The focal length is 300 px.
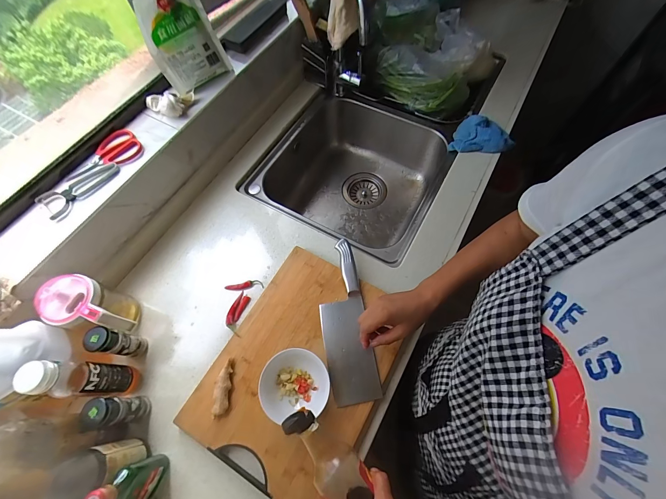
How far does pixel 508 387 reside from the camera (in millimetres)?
266

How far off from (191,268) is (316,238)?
0.27 metres

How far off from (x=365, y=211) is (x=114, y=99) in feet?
2.27

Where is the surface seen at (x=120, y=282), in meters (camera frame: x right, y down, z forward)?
(-0.440, 0.069, 0.624)

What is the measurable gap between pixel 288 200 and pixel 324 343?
51.5 cm

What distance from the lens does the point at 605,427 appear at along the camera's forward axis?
0.20 metres

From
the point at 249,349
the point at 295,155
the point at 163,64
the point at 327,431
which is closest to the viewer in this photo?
the point at 327,431

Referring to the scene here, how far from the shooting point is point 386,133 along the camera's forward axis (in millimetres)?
938

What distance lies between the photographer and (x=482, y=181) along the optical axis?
72.1 centimetres

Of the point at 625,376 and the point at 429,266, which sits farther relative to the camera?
the point at 429,266

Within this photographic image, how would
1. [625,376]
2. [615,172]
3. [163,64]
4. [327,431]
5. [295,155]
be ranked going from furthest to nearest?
[295,155], [163,64], [327,431], [615,172], [625,376]

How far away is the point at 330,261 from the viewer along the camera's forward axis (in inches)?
25.52

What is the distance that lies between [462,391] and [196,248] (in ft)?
1.89

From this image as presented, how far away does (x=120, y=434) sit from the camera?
0.50m

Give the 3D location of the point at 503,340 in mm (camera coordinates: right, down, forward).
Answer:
(154, 82, 271)

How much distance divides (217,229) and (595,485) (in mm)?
672

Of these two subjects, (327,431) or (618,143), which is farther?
(327,431)

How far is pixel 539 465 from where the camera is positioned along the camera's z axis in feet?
0.72

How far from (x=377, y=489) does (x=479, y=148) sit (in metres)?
0.74

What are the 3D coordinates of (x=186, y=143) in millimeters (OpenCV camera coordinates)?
(-315, -228, 645)

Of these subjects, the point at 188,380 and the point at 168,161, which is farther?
the point at 168,161

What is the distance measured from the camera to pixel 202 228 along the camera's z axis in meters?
0.68

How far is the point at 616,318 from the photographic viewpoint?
203mm
